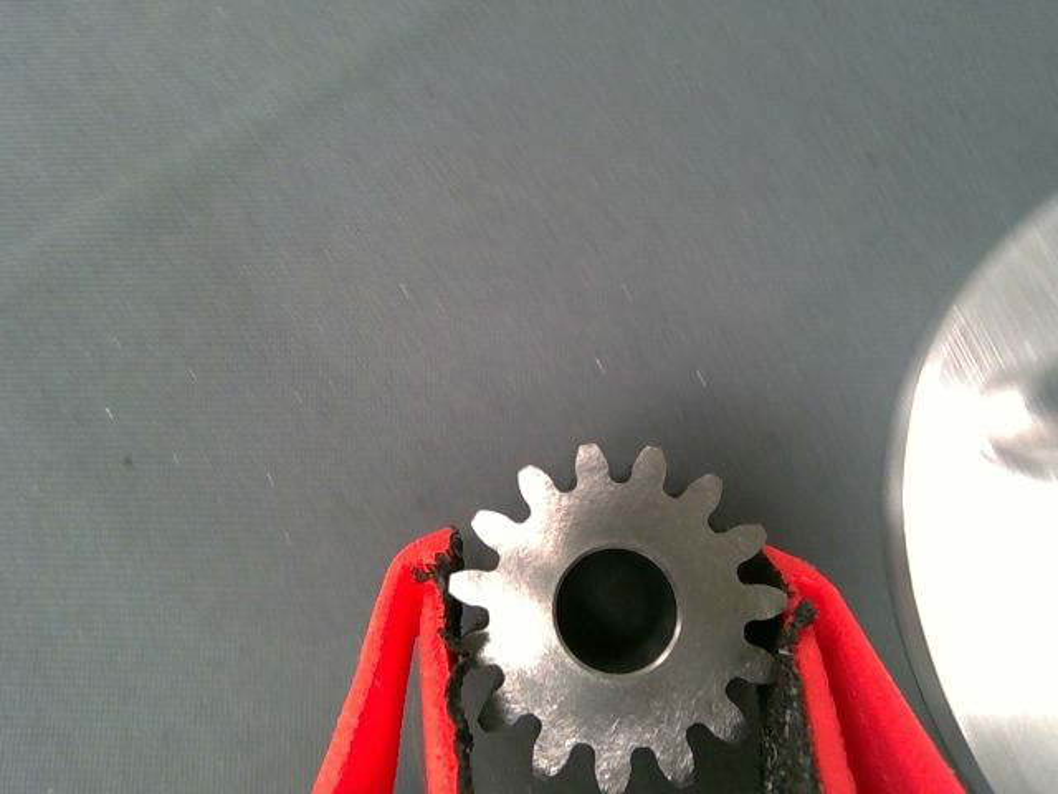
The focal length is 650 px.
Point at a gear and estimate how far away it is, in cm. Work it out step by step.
Location: (619, 604)
Endpoints: (472, 652), (758, 583)
Span in pixels = √((758 − 472)² + (652 − 583)²) = 294 px
Physical span ≈ 3.6 cm
Distance = focal length × physical span / span in pixels = 650 × 3.6 / 294 = 8.0 cm
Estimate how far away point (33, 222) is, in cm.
11.5
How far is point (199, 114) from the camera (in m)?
0.117
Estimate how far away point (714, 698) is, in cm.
7.4
